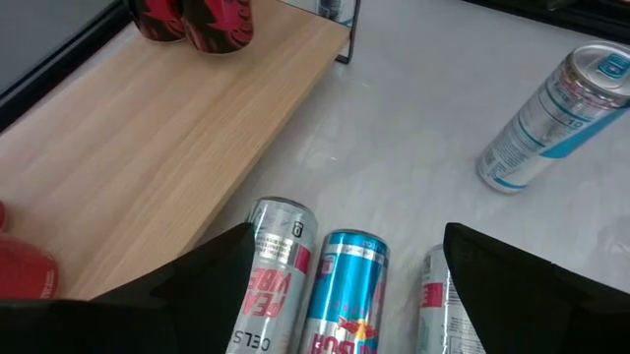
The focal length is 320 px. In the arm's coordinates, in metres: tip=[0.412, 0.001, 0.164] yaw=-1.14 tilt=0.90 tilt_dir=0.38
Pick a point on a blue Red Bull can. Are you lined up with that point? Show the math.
Blue Red Bull can: at (346, 296)
Spot straight below the gripper: (322, 303)
Error right in the image ≈ 0.015 m
Error up in the image ≈ 0.003 m
Image right, in the arm's axes = (cos(yaw), sin(yaw)) = (cos(-1.14), sin(-1.14)) = (0.418, -0.909)
Image up, in the arm's axes = (-sin(yaw), cos(yaw)) = (0.909, 0.418)
Move = error right × image right + error up × image up = 0.015 × (0.418, -0.909) + 0.003 × (0.909, 0.418) = (0.009, -0.012) m
Goal = tip + move = (0.412, 0.001) + (0.009, -0.012) = (0.421, -0.011) m
Length of the move = √(0.009² + (-0.012)²) = 0.015 m
Lined up (within 0.02 m)? 0.015 < 0.02, so yes
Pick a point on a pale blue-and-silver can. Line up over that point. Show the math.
Pale blue-and-silver can: at (551, 118)
Spot straight below the gripper: (322, 303)
Error right in the image ≈ 0.165 m
Error up in the image ≈ 0.120 m
Image right, in the arm's axes = (cos(yaw), sin(yaw)) = (cos(-1.14), sin(-1.14)) = (0.418, -0.909)
Image up, in the arm's axes = (-sin(yaw), cos(yaw)) = (0.909, 0.418)
Move = error right × image right + error up × image up = 0.165 × (0.418, -0.909) + 0.120 × (0.909, 0.418) = (0.178, -0.100) m
Goal = tip + move = (0.412, 0.001) + (0.178, -0.100) = (0.590, -0.099) m
Length of the move = √(0.178² + (-0.100)²) = 0.204 m
Lined up before moving (within 0.02 m)? 0.204 ≥ 0.02, so no
